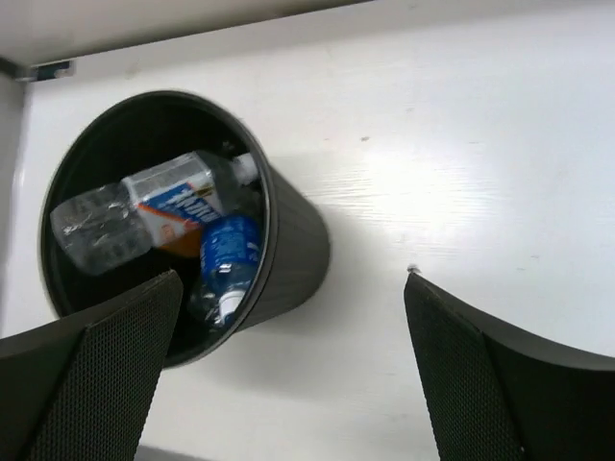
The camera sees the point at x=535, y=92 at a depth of 47.7 centimeters.
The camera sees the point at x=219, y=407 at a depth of 56.5 centimeters.
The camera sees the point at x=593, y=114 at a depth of 45.4 centimeters.
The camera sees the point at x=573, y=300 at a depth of 43.8 centimeters.
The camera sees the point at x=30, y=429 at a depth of 7.0 centimeters.
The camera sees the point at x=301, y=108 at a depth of 57.9 centimeters.
